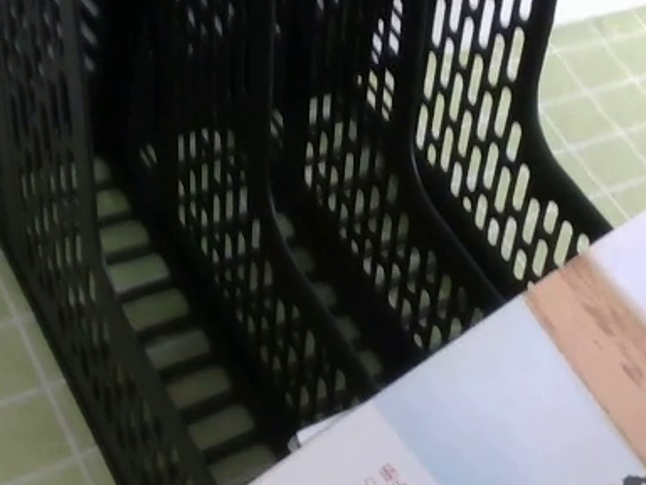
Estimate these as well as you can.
How much farther from the viewer is the spot at pixel x=567, y=111 than the spot at pixel x=175, y=27? Report lengths in cm.
Roughly 22.7 cm farther from the camera.
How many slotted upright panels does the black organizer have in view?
There are four slotted upright panels in view.
If you stretched a string from the spot at pixel x=539, y=322 straight to the holder located at x=238, y=118, how long would it be? Report lengths in cm.
Around 18.3 cm, point to point.
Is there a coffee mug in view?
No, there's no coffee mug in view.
Nearer to camera: the spot at pixel x=581, y=398, or the spot at pixel x=275, y=288?
It's the spot at pixel x=581, y=398.
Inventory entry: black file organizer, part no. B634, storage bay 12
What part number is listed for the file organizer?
The listed part number is B634.
How far does the holder located at x=238, y=118 lie from the point of view of this shot? Report lengths in cm.
The depth is 50.0 cm.
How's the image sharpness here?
The image is a bit soft and blurry, with little fine detail.
